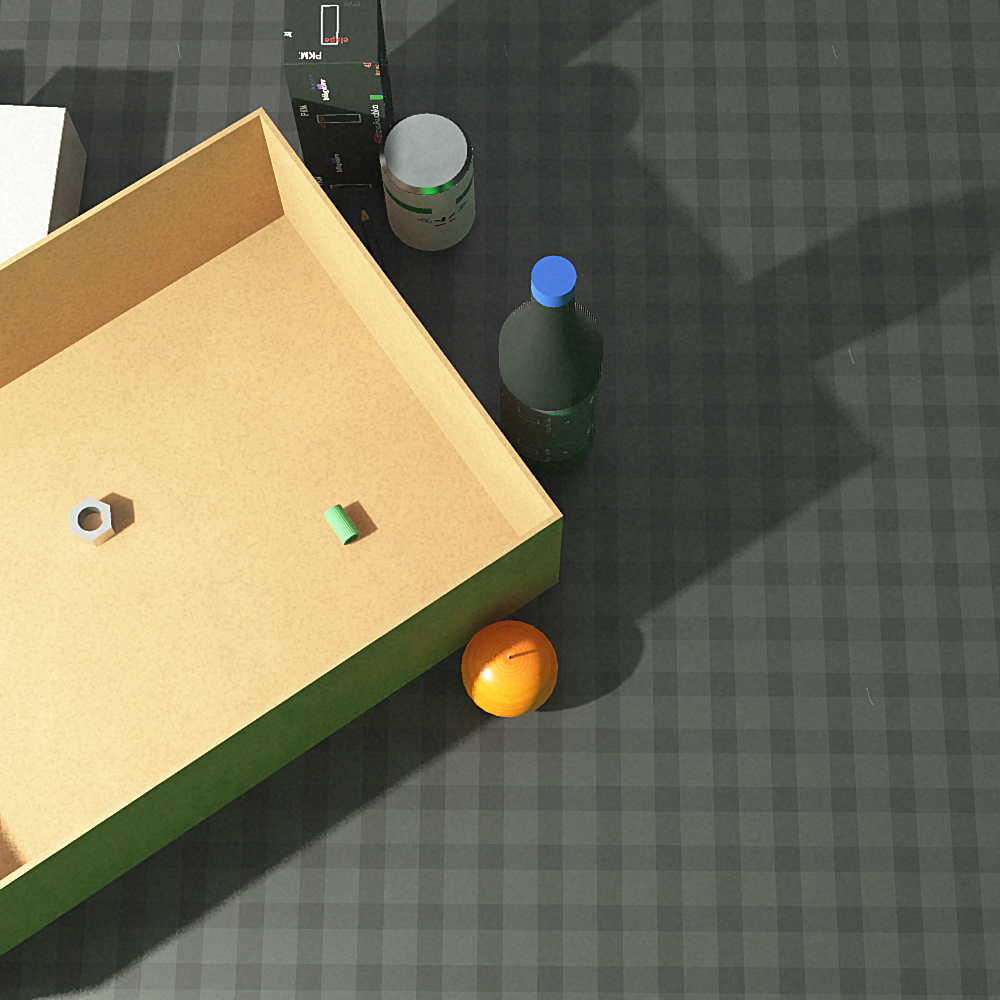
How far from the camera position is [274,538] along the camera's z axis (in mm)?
1540

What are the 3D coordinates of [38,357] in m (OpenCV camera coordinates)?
(-0.378, -0.117, 1.578)

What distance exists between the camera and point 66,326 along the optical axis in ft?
5.13

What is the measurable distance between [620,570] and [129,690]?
0.40 meters

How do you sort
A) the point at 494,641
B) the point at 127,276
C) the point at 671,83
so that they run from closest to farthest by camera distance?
the point at 494,641
the point at 127,276
the point at 671,83

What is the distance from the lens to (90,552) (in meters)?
1.54

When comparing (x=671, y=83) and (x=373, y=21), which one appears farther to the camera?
(x=671, y=83)

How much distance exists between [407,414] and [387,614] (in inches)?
6.66

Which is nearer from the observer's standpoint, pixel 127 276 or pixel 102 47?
pixel 127 276

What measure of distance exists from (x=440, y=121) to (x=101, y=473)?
0.39 metres

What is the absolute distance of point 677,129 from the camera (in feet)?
5.43

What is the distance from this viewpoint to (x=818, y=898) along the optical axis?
1449mm

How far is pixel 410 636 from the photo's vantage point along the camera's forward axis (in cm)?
139.0

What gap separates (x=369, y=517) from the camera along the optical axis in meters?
1.54

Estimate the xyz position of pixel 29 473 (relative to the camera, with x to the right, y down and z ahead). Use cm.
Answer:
(-38.1, -2.1, 155.9)

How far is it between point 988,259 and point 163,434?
0.70m

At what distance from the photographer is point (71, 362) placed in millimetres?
1589
